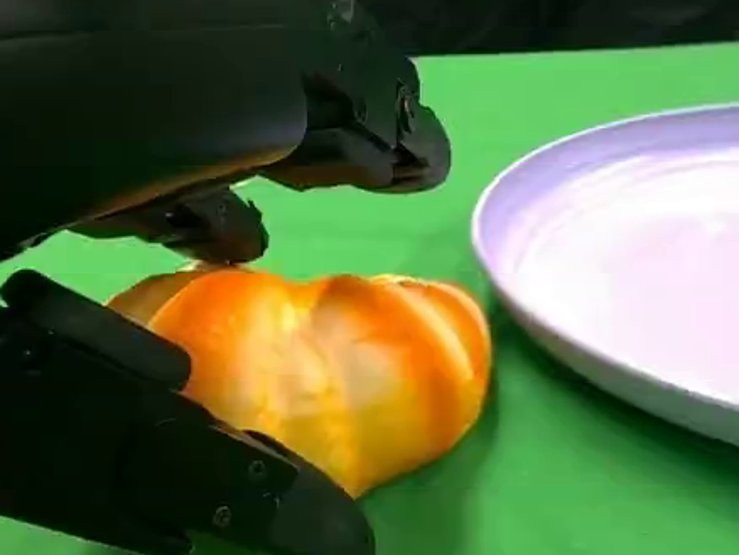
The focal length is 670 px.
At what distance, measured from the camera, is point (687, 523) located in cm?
14.0

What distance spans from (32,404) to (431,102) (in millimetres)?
405

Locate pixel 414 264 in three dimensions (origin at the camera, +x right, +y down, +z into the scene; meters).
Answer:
(0.017, -0.005, 0.257)

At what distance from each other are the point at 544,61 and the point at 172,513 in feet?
1.601

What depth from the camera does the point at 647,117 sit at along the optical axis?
11.15 inches

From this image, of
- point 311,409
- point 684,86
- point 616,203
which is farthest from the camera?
point 684,86

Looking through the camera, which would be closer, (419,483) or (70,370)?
(70,370)

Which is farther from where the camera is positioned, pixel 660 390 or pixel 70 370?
pixel 660 390

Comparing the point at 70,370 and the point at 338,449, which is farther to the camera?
the point at 338,449

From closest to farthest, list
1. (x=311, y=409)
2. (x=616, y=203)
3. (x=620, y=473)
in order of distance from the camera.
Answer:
(x=311, y=409)
(x=620, y=473)
(x=616, y=203)

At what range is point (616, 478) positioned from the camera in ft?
0.502

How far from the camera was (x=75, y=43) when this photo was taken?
0.209 ft

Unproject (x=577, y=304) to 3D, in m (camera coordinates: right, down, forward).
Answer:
(0.065, 0.009, 0.214)

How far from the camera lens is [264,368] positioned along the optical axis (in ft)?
0.429

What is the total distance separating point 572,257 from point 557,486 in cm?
10.4

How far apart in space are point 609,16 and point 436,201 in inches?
28.23

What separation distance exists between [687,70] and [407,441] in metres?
0.395

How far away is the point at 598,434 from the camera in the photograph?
0.544 ft

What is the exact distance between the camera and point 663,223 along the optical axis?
0.252 metres

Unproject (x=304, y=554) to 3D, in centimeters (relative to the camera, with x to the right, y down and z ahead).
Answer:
(-1.0, 4.5, 10.4)

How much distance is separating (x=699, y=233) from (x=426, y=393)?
5.91 inches

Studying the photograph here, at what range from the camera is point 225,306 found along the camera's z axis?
136 mm

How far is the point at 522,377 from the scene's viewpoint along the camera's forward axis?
0.620 ft
